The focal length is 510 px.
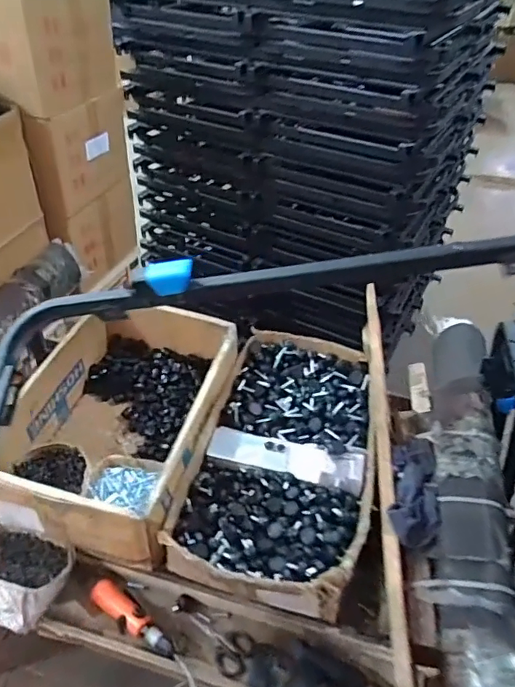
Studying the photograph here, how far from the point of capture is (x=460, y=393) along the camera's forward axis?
1.033 meters

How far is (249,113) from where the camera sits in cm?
160.9

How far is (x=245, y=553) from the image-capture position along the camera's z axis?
2.869ft

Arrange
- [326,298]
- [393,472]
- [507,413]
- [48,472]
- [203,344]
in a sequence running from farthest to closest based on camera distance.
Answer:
[326,298] > [203,344] > [507,413] > [48,472] > [393,472]

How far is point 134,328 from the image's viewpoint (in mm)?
1259

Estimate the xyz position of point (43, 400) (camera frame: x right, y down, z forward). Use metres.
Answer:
(-0.445, 0.118, 1.057)

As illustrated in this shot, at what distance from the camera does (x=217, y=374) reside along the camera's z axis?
1067mm

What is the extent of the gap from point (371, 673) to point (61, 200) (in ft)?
4.168

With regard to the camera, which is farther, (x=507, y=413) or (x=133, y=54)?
(x=133, y=54)

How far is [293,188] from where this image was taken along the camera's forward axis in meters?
1.696

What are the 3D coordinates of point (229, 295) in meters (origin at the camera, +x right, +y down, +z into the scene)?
(-0.108, -0.184, 1.963)

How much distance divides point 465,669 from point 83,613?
64.9 centimetres

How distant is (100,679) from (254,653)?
0.742 metres

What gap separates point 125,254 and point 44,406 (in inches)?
29.37

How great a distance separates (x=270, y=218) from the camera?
69.94 inches

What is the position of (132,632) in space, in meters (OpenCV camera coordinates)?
(-0.208, 0.481, 0.849)

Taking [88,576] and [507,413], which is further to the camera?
[507,413]

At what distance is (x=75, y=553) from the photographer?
0.912 meters

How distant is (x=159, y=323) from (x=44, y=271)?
1.058 feet

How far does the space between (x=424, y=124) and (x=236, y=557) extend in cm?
122.9

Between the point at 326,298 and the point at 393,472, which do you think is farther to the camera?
the point at 326,298

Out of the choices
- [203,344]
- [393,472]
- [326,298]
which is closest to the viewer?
[393,472]

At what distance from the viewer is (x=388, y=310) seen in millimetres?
1762
